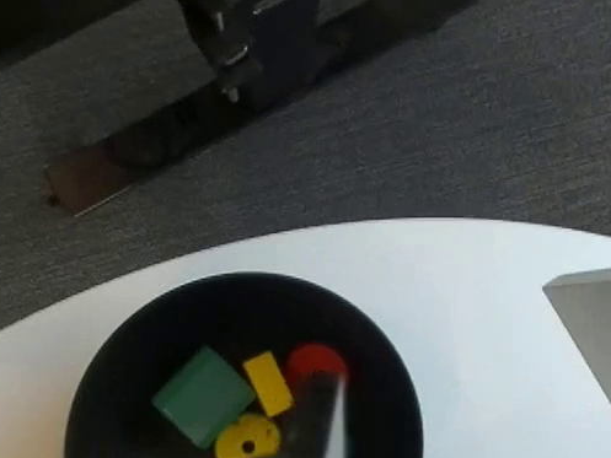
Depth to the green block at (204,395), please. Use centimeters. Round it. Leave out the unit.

47

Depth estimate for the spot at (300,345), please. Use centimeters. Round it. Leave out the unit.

48

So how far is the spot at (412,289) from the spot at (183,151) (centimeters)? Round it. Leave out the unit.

68

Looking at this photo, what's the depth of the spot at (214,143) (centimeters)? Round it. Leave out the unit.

117

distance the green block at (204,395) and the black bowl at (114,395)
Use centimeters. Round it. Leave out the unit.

4

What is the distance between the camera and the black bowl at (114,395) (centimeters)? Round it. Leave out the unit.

45

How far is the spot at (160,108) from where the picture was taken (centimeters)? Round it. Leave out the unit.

121

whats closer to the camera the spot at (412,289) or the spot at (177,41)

spot at (412,289)

